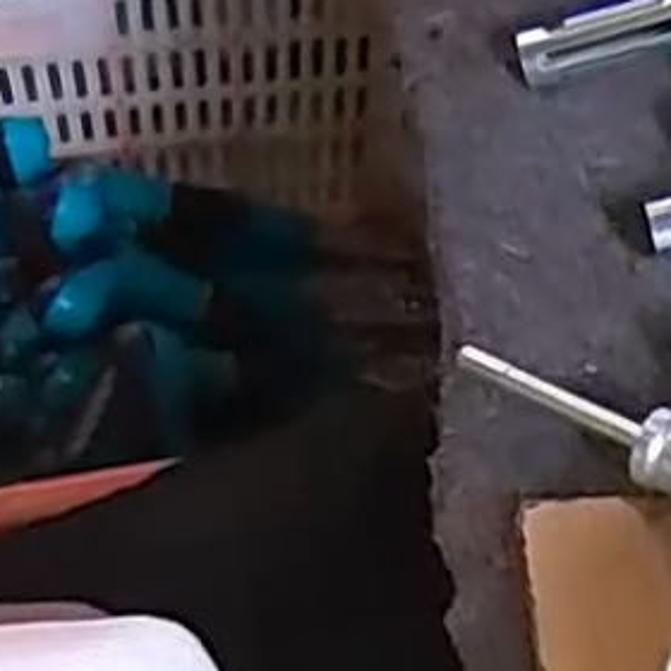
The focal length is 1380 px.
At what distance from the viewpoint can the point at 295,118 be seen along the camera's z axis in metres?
1.050

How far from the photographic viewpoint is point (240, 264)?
105.9 centimetres

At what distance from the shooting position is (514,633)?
12.89 inches

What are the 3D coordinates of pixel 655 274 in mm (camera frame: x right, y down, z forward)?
(90, -17, 384)

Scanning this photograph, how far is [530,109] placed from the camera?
1.394 feet

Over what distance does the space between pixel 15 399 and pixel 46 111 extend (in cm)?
22.4

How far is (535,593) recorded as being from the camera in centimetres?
32.9

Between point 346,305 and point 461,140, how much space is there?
2.113 feet

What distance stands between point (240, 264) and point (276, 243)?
3.5 centimetres

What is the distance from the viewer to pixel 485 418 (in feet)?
1.198

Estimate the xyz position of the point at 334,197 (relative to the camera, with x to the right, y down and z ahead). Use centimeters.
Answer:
(-0.1, -11.7, 116.3)

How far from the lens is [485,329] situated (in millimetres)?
380

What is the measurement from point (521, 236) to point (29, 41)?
0.645m

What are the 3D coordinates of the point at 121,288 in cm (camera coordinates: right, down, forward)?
(-14.1, -3.2, 92.7)

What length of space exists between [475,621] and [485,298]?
0.093 metres

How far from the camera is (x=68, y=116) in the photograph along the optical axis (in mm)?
1024

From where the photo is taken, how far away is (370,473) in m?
0.489
